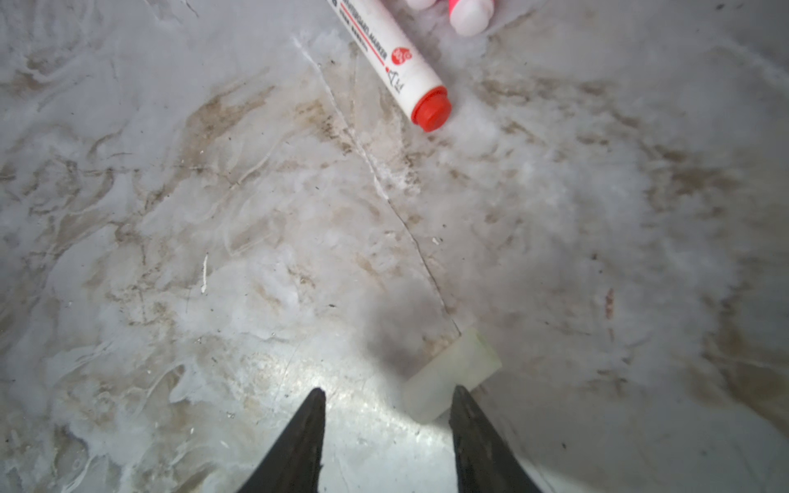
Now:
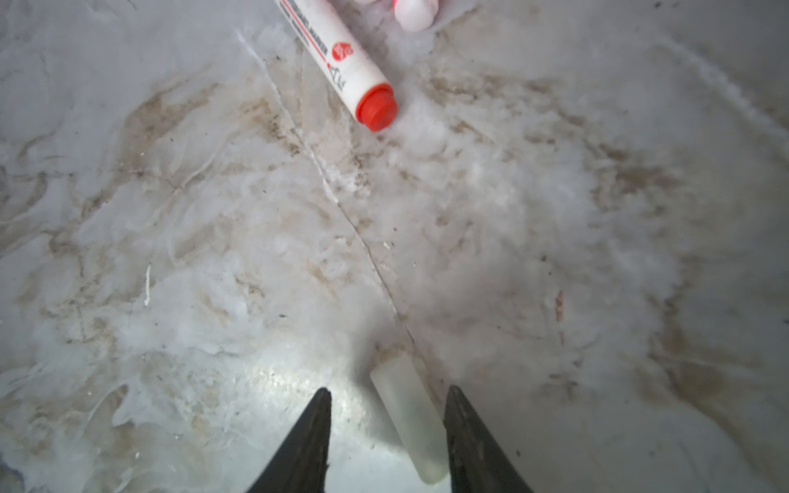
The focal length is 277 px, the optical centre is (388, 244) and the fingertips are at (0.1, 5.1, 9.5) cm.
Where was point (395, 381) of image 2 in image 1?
[440, 371]
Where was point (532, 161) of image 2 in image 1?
[584, 162]
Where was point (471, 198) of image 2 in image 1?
[521, 197]
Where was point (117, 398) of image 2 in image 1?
[174, 377]
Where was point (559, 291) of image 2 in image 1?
[609, 289]
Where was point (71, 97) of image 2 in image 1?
[137, 99]
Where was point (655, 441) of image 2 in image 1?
[707, 440]
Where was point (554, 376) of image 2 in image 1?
[603, 372]
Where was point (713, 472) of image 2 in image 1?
[770, 475]
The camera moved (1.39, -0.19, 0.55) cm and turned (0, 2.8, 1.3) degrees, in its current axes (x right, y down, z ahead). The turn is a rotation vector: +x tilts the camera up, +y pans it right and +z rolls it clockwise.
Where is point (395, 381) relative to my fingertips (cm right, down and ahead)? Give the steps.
Match in image 1: (440, 371)
Lens distortion: small
Without the rotation = (440, 371) rotated by (0, -2.8, -1.3) degrees = (429, 369)
Shift in x = 429 - 395 = 34 px
Pixels from centre = 429 - 388 = 41 px
Depth = (focal length * move right - pixels from centre * move ahead) / shift = (277 * 1.39 - 41 * 0.55) / 34 = (385.03 - 22.55) / 34 = 362.48 / 34 = 10.7 cm
Right of the camera: about 0.3 cm
Down from the camera: about 4.9 cm
Offset = (right, down, depth) - fingertips = (0.3, 4.9, 10.7) - (0.1, 5.1, 9.5) = (0.2, -0.2, 1.2) cm
Between the fingers? maybe
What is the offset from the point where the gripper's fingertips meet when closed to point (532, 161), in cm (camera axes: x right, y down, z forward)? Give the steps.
Match in image 1: (584, 162)
Lens distortion: small
Without the rotation = (584, 162) rotated by (0, -2.8, -1.3) degrees = (563, 161)
Shift in x = 563 - 532 = 31 px
Pixels from centre = 563 - 388 = 175 px
Depth = (focal length * move right - pixels from centre * move ahead) / shift = (277 * 1.39 - 175 * 0.55) / 31 = (385.03 - 96.25) / 31 = 288.78 / 31 = 9.3 cm
Right of the camera: about 4.8 cm
Down from the camera: about -2.6 cm
Offset = (right, down, depth) - fingertips = (4.8, -2.6, 9.3) - (0.1, 5.1, 9.5) = (4.7, -7.7, -0.2) cm
Between the fingers? no
